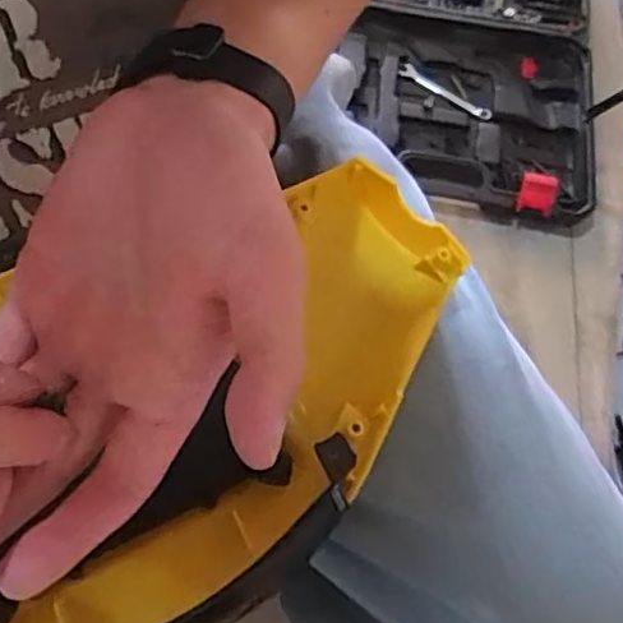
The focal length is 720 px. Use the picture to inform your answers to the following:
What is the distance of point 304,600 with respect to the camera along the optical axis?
406 mm

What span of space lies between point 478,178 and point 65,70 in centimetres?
72.5

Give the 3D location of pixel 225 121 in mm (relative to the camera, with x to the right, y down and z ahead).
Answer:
(-27, -60, 222)

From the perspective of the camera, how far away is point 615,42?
1.110 m

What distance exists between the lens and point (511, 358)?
38.2cm

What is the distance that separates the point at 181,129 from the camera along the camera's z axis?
220 millimetres

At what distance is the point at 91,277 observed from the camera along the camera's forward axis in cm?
23.8

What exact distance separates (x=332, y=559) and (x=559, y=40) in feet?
3.072

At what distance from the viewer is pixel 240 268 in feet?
0.672

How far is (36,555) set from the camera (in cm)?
22.1

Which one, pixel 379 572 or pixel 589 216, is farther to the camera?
pixel 589 216

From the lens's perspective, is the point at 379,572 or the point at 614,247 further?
the point at 614,247

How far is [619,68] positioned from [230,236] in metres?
1.073

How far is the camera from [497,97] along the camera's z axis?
1.034 metres

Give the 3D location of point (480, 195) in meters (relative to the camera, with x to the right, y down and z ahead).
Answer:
(0.221, -0.153, 0.955)

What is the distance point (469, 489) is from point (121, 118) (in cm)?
22.7

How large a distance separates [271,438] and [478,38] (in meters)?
1.023

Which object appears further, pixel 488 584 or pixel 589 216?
pixel 589 216

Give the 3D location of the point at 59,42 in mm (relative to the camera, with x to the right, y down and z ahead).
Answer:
(-113, -120, 310)

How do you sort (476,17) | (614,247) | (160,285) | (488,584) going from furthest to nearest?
(476,17)
(614,247)
(488,584)
(160,285)

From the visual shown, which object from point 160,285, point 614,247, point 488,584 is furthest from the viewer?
point 614,247

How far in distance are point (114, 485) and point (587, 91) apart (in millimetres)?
977

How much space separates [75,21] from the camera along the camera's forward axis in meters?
0.304
